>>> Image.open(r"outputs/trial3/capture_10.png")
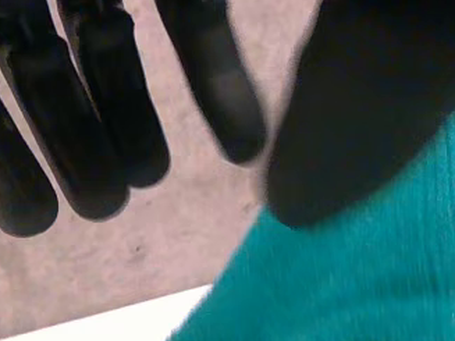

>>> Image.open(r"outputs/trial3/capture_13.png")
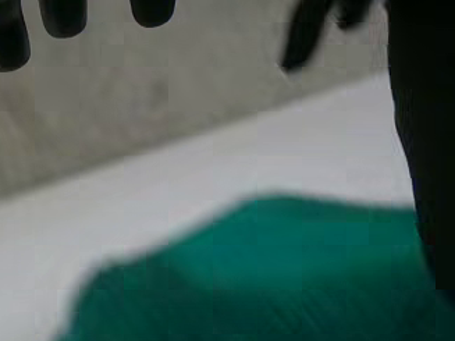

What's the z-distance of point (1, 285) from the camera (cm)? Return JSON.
{"result_cm": 41.2}
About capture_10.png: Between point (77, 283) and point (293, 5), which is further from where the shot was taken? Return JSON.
{"result": "point (293, 5)"}
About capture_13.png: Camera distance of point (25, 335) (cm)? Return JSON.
{"result_cm": 34.6}
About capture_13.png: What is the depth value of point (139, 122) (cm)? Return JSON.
{"result_cm": 70.6}
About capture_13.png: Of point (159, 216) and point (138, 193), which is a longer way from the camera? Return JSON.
{"result": "point (138, 193)"}
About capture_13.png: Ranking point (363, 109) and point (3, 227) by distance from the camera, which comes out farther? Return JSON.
{"result": "point (363, 109)"}
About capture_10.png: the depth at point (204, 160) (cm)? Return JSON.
{"result_cm": 82.9}
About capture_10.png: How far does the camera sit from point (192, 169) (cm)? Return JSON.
{"result_cm": 81.7}
